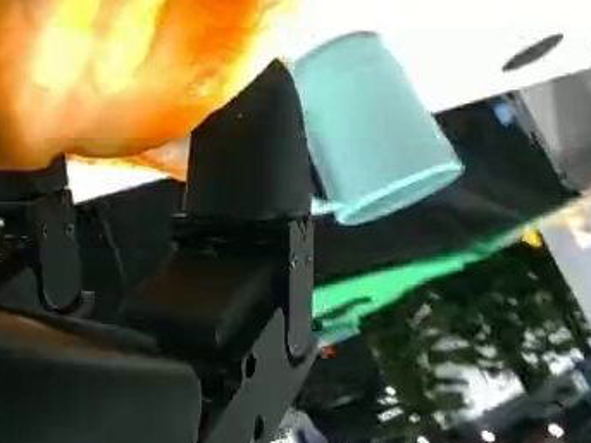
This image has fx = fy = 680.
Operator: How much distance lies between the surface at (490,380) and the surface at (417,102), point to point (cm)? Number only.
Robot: 408.6
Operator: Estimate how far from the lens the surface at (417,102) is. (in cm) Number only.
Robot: 39.7
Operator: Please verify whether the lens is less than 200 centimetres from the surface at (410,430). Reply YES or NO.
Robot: NO
